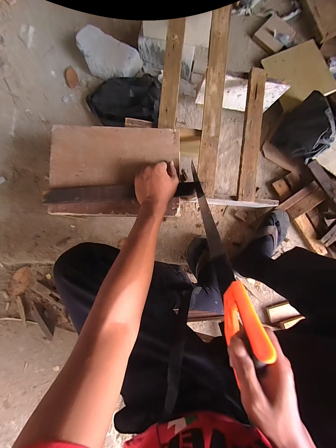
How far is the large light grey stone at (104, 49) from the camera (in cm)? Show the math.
Opposite edges: (76, 33), (141, 70)
True size: about 26.4 cm
Size in the image = sqrt((141 - 76)^2 + (70 - 33)^2) = 75 px
Focal length: about 190 px
Distance from the camera = focal length * true size / size in the image = 190 * 26.4 / 75 = 66.9 cm
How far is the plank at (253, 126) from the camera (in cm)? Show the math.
Opposite edges: (258, 67), (245, 200)
True size: about 37.1 cm
Size in the image = sqrt((258 - 245)^2 + (200 - 67)^2) = 134 px
Distance from the camera = focal length * true size / size in the image = 190 * 37.1 / 134 = 52.6 cm
